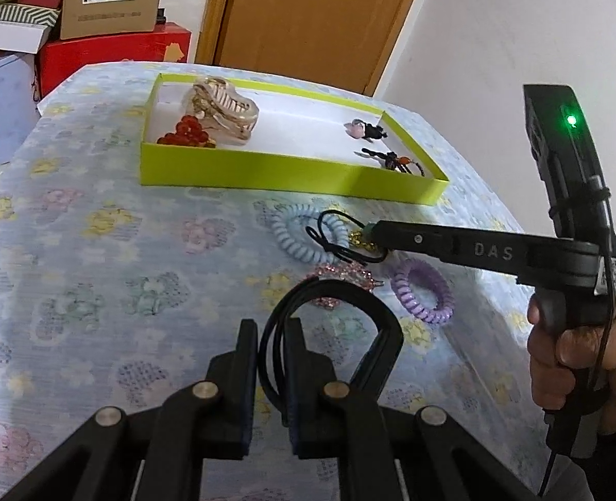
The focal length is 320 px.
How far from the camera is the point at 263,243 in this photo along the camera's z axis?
7.74 inches

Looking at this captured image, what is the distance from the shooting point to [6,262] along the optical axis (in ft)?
0.384

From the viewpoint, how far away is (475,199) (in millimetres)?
378

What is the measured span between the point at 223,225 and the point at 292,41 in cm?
106.7

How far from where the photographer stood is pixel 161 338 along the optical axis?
0.133 m

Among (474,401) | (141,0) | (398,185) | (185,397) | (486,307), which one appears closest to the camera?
(185,397)

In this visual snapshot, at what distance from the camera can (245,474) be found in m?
0.106

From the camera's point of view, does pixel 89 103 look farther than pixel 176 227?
Yes

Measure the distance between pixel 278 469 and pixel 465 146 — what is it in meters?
1.431

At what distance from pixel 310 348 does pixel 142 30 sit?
0.816 meters

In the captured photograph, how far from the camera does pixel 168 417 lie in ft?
0.191

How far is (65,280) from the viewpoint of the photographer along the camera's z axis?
130 mm

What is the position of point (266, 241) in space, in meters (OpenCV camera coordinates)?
(-0.026, -0.006, 0.198)

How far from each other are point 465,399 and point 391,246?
0.113 m

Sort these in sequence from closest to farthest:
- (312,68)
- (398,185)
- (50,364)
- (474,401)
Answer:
(50,364) → (474,401) → (398,185) → (312,68)

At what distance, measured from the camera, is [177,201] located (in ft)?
0.640

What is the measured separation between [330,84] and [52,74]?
1.084m

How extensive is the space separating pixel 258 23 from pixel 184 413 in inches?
43.49

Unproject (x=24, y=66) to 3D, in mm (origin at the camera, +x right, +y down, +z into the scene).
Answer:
(-571, -389, 369)

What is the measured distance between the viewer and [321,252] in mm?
208

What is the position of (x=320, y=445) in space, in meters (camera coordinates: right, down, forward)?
(0.004, 0.044, 0.063)

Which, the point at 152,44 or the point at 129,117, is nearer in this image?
the point at 129,117
